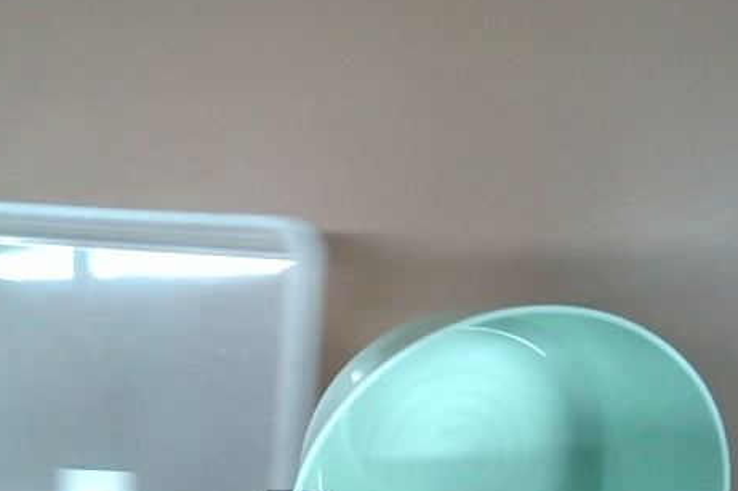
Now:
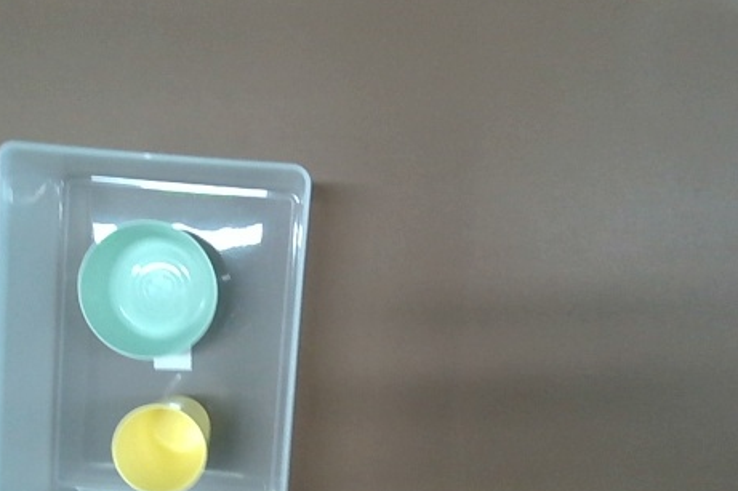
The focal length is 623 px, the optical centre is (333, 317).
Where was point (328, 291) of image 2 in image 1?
hidden
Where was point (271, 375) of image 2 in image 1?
out of view
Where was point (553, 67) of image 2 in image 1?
out of view
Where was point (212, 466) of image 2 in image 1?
out of view
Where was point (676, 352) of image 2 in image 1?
out of view
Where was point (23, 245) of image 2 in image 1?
out of view
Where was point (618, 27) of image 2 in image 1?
out of view
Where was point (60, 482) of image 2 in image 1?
out of view
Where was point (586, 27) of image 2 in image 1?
out of view
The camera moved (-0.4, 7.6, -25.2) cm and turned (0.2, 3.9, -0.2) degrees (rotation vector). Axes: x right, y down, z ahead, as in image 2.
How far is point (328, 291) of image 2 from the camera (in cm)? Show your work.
Match in image 1: hidden, so can't triangulate
Depth by eye ≈ 58.3 cm
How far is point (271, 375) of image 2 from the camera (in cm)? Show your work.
Match in image 1: out of view, so can't triangulate
Depth by eye ≈ 58.8 cm
